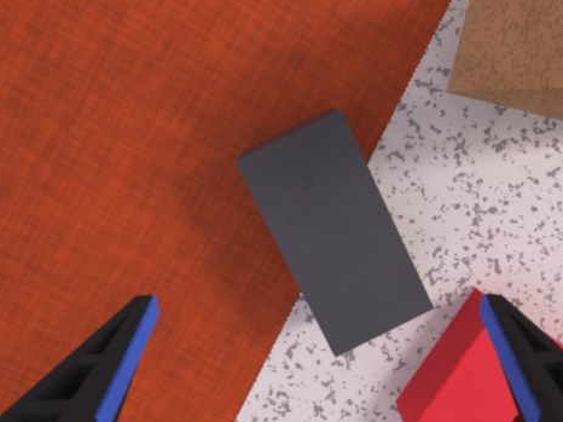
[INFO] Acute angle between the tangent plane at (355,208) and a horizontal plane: 0 degrees
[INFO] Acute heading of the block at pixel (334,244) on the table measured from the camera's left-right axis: 64 degrees
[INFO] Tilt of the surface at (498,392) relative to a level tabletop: 0 degrees
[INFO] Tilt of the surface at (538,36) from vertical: 0 degrees
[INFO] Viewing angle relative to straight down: 12 degrees
